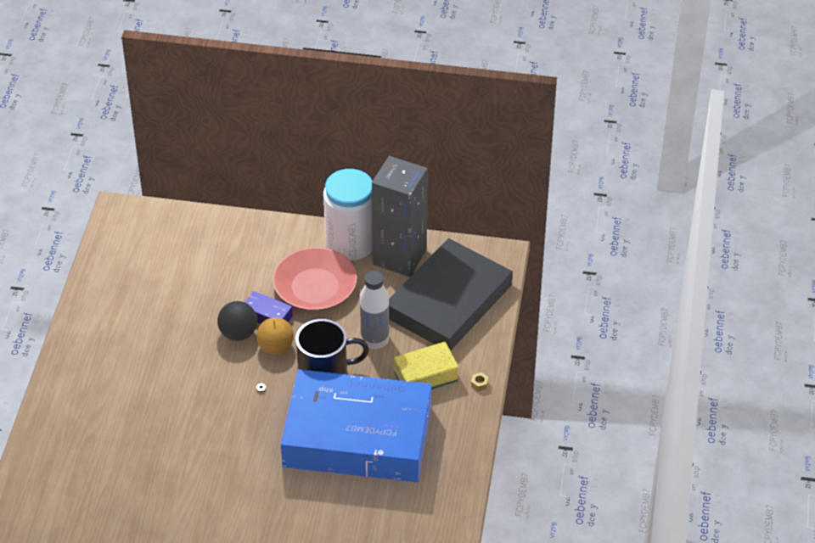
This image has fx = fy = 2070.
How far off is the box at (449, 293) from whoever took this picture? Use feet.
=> 11.4
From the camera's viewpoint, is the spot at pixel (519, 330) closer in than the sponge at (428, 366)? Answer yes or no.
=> No.
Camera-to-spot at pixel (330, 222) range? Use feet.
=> 11.5
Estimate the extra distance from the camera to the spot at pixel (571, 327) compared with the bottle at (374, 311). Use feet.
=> 3.9
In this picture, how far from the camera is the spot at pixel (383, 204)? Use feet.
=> 11.3
